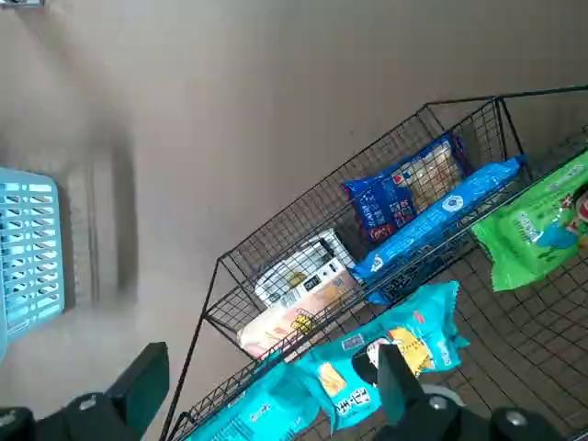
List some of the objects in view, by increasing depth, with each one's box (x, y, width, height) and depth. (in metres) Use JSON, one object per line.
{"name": "green snack bag", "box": [472, 152, 116, 139], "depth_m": 0.213}
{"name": "turquoise snack bag", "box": [188, 362, 132, 79], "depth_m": 0.234}
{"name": "turquoise snack bag", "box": [295, 281, 174, 151], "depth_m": 0.238}
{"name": "long blue snack package", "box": [352, 155, 173, 127], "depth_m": 0.397}
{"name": "pink carton", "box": [238, 258, 119, 100], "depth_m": 0.414}
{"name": "dark blue snack bag", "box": [343, 134, 126, 110], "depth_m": 0.539}
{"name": "light blue plastic basket", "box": [0, 168, 64, 192], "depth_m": 0.557}
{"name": "black wire basket", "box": [162, 86, 426, 353], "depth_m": 0.590}

